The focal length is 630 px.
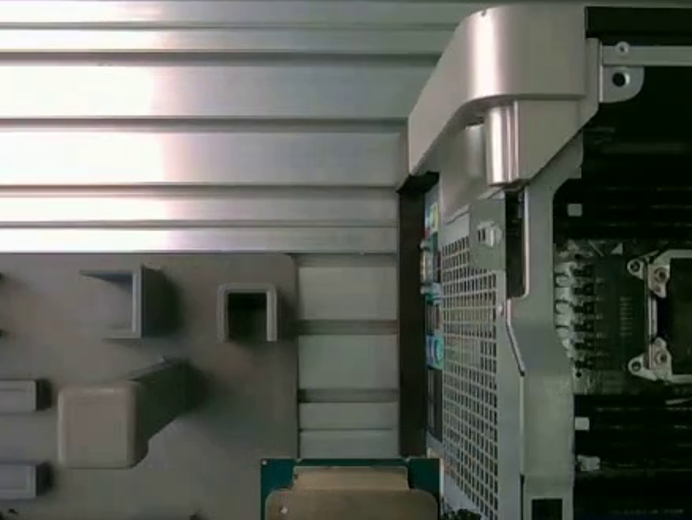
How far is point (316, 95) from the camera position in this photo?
14.77 inches

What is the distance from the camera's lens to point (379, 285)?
36.8 centimetres

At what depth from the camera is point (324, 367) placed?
0.362m

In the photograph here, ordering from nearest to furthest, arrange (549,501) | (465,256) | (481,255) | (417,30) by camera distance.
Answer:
(549,501), (481,255), (465,256), (417,30)

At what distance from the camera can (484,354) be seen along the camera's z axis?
0.792 ft

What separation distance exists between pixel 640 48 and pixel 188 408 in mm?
277

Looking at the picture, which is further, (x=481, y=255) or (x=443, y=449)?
(x=443, y=449)

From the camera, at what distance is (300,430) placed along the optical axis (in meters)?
0.359

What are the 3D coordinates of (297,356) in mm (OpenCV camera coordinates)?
(-28, 56, 361)

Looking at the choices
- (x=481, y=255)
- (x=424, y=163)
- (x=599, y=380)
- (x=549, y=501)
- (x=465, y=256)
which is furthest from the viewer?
(x=599, y=380)

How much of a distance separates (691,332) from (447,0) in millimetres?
238

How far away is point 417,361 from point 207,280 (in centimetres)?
12.8

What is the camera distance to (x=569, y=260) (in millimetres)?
358

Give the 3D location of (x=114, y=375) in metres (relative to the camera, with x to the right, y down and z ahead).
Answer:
(-0.132, 0.066, 0.346)

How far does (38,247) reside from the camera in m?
0.357

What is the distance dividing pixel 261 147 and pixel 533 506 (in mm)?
251

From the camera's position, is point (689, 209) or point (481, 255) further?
point (689, 209)

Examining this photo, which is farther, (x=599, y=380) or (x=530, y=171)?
(x=599, y=380)

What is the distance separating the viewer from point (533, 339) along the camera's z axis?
0.209 metres

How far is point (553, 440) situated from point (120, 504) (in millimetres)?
254

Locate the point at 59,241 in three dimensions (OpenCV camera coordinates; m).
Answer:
(-0.167, -0.011, 0.358)

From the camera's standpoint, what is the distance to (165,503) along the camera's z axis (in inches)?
13.48

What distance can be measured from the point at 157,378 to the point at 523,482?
0.554 ft
